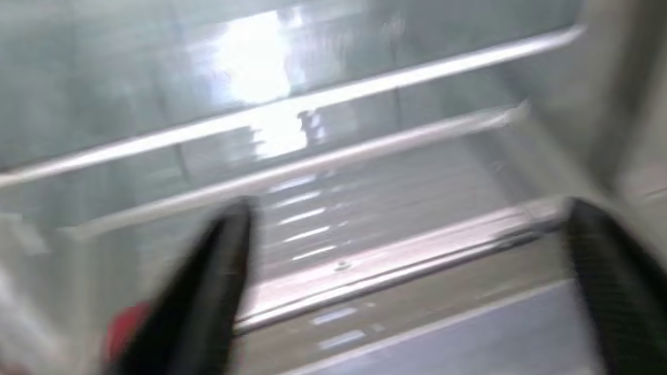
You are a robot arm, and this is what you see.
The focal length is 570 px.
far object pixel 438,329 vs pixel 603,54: pixel 438,329
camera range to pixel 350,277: 587 mm
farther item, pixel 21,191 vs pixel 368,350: pixel 368,350
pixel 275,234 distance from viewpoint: 580 mm
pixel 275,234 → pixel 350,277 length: 88 mm
